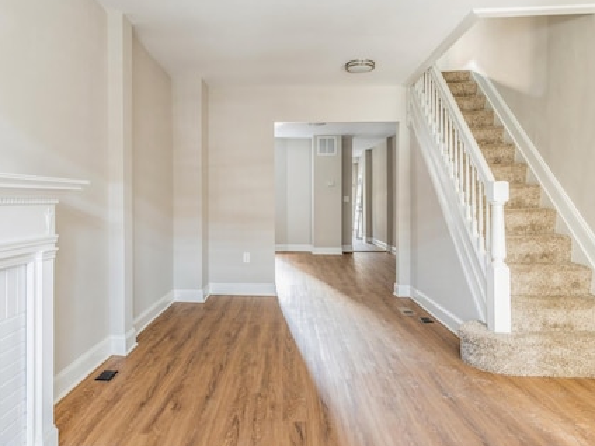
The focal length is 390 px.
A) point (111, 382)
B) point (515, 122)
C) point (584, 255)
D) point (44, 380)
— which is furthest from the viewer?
point (515, 122)

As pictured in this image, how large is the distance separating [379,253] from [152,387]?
6.42 m

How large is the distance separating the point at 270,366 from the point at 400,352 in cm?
97

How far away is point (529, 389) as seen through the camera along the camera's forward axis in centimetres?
245

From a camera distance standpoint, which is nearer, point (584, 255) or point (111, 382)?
point (111, 382)

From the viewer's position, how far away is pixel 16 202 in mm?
1339

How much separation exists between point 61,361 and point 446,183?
3.23 m

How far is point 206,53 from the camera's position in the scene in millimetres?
3341

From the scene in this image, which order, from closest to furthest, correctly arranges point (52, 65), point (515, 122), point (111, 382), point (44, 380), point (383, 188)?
point (44, 380) → point (52, 65) → point (111, 382) → point (515, 122) → point (383, 188)

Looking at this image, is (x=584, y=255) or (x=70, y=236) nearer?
(x=70, y=236)

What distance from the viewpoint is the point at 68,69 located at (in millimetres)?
2067

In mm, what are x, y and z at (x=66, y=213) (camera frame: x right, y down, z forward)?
(-1321, -53, 2100)

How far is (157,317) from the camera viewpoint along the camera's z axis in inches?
142

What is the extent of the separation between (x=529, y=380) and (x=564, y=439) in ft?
2.02

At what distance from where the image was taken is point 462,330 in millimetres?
2811

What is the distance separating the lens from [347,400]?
7.29 feet

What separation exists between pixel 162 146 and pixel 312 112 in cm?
178

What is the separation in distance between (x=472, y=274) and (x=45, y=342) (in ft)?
9.27

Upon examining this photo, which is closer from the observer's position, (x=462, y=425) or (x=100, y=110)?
(x=462, y=425)

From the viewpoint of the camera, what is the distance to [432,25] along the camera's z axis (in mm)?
2962

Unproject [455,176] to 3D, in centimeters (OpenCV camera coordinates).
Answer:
(132, -41, 344)

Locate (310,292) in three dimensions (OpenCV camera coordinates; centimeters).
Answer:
(13, 82, 475)

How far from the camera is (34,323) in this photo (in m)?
1.51
